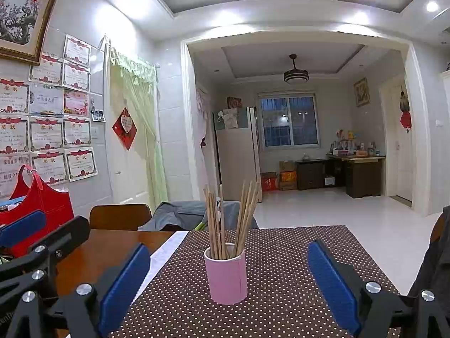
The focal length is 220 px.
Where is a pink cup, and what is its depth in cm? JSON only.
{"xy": [226, 275], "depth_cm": 41.4}
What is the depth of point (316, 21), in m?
1.866
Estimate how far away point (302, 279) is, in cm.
50.2
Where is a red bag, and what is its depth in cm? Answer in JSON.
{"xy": [43, 198], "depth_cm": 73.2}
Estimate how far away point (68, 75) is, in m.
1.089
